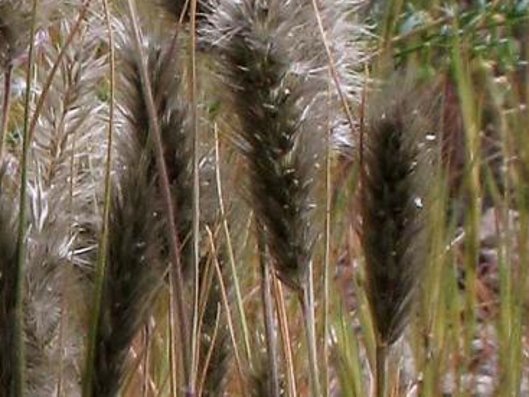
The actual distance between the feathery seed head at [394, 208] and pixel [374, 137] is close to 1.6 centimetres.
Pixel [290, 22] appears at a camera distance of 54.8 centimetres.
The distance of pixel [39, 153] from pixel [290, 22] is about 7.6 centimetres.
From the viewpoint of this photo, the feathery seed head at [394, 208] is 56.3 centimetres away.
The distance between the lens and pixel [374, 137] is 56.4 centimetres.
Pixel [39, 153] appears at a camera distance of 58.6 centimetres.
